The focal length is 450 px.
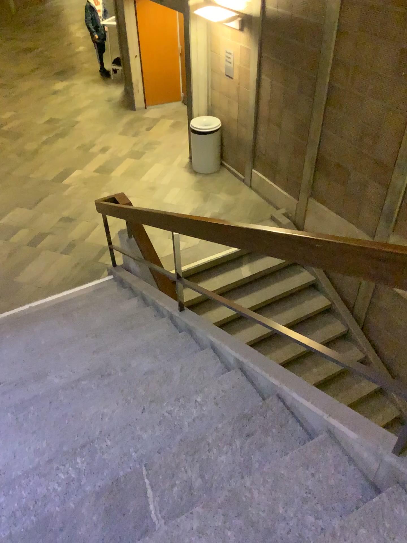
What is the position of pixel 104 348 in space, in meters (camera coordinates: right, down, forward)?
(-0.71, 0.59, 3.21)

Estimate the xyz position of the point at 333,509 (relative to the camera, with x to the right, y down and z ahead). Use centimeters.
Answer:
(46, 86, 159)

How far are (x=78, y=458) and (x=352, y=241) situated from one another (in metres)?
1.58

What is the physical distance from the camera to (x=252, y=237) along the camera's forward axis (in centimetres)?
189

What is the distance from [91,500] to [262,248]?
1.22m

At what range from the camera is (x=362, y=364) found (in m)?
1.59

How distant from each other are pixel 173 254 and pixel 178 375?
2.50 ft

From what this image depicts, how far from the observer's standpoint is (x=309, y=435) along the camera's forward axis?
1931 millimetres

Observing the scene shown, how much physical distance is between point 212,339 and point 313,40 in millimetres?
3420

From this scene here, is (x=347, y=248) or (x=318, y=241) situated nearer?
(x=347, y=248)

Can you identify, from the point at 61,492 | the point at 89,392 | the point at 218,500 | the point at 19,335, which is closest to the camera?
the point at 218,500

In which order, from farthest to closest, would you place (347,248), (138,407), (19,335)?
(19,335), (138,407), (347,248)

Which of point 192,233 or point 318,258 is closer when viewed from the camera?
point 318,258

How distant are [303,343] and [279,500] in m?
0.59

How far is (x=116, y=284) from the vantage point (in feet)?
15.2

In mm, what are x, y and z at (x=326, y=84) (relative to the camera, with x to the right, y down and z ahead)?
(1254, -1830, 4555)

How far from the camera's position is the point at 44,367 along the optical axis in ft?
10.3

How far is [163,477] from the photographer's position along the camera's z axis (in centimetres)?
186

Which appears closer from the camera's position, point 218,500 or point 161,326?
point 218,500

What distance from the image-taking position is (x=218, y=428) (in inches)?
82.0

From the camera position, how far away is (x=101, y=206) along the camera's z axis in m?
3.80

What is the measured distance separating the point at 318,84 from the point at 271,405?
371cm

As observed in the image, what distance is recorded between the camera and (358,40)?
4051 mm
